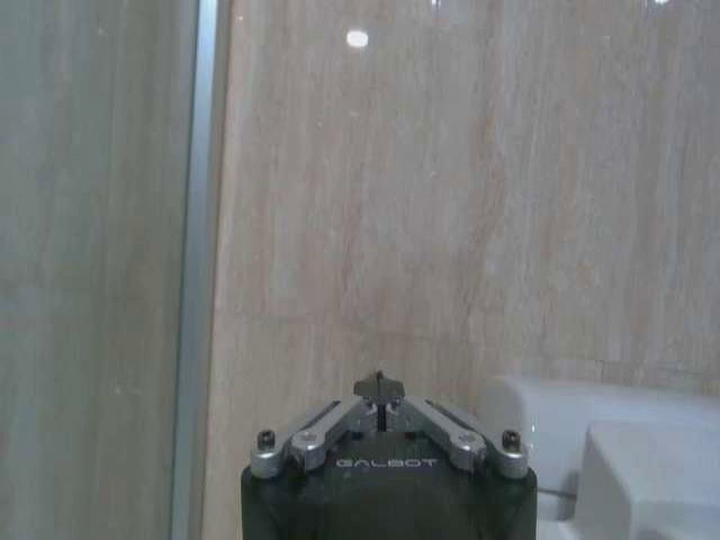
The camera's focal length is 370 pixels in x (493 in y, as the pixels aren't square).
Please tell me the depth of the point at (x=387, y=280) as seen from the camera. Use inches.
20.0 inches
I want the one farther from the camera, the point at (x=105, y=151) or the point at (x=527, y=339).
the point at (x=527, y=339)
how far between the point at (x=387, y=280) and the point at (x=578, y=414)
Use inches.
10.0 inches
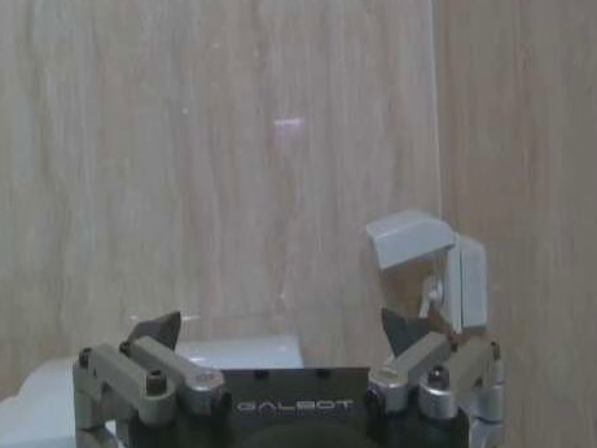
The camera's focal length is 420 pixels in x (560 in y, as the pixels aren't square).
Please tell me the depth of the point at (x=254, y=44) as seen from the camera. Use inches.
27.9 inches
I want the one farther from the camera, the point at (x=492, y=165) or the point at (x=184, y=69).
the point at (x=184, y=69)
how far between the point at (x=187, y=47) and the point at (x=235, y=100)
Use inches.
4.2 inches
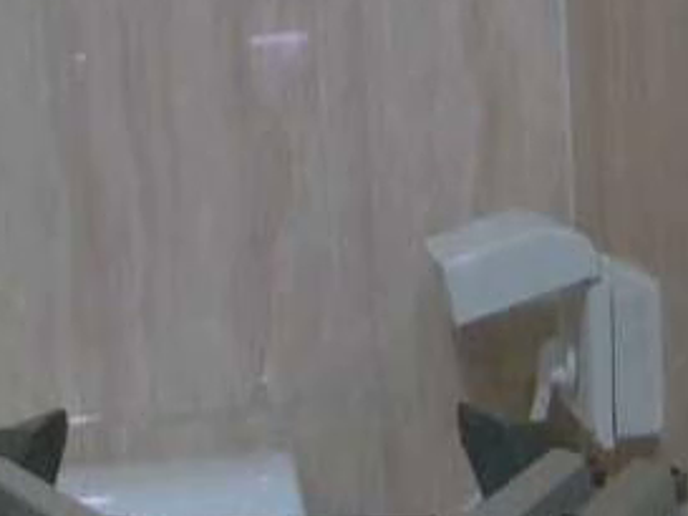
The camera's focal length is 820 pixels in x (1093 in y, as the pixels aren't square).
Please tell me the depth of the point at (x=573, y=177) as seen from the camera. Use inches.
30.0 inches
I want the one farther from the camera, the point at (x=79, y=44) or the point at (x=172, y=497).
the point at (x=79, y=44)
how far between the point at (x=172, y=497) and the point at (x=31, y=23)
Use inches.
13.3 inches
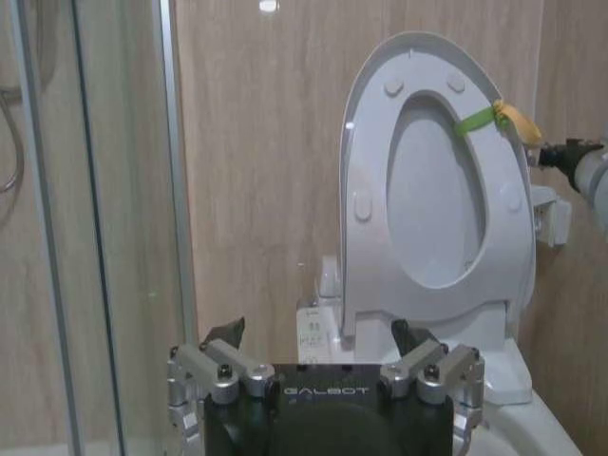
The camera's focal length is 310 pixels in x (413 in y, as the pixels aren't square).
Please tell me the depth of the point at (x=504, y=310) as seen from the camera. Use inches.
24.7 inches
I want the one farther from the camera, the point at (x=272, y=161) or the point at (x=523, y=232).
the point at (x=272, y=161)
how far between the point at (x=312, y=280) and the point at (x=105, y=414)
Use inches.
22.1 inches
